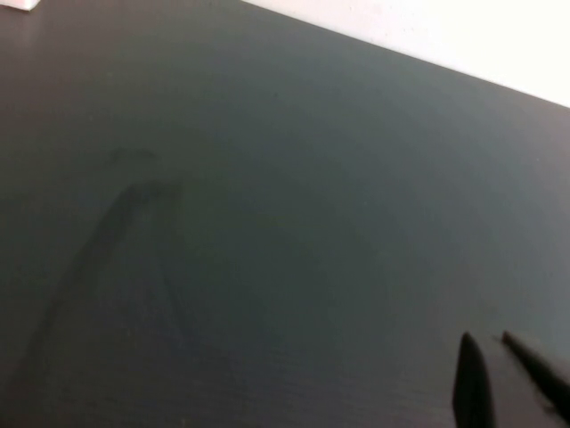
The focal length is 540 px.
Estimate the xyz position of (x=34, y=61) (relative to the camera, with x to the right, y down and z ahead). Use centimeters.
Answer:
(-12.2, -7.9, 27.1)

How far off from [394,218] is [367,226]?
20 millimetres

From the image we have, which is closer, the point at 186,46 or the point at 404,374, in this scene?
the point at 404,374

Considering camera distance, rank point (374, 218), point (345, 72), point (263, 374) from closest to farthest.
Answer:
point (263, 374) < point (374, 218) < point (345, 72)

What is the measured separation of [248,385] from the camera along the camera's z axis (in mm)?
179

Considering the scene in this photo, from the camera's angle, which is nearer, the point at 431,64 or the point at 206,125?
the point at 206,125

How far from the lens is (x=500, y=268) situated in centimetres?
26.5

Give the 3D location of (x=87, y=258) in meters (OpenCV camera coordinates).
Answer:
(-0.069, 0.014, 0.196)

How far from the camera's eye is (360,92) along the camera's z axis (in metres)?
0.35

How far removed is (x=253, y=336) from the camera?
0.633 feet

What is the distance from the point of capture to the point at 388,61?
0.41 m

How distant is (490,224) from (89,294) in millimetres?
207

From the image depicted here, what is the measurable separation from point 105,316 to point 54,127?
10.3 cm

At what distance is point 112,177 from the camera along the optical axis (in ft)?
0.75

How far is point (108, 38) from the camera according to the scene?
308mm

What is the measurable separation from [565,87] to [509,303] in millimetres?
264

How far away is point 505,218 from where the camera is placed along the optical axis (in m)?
0.30

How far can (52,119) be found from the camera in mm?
244

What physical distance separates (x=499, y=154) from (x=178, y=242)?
0.23 metres

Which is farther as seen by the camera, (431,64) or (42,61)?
(431,64)

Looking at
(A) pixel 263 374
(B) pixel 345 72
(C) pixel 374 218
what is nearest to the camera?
(A) pixel 263 374

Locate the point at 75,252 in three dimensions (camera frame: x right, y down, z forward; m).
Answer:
(-0.073, 0.012, 0.196)

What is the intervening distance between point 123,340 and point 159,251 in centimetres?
4.1
